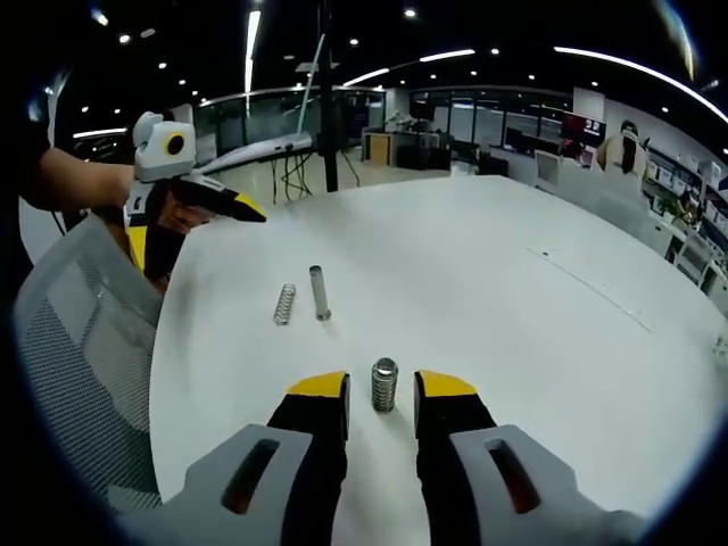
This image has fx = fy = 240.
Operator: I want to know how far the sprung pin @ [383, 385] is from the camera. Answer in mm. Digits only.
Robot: 135
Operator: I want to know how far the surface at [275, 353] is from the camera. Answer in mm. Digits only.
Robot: 200
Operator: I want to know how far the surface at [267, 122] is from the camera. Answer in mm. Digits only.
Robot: 4306
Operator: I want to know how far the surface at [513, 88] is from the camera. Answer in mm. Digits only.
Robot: 3475
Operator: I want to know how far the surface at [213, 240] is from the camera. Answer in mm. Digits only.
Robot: 405
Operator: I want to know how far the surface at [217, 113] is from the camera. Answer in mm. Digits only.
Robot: 3774
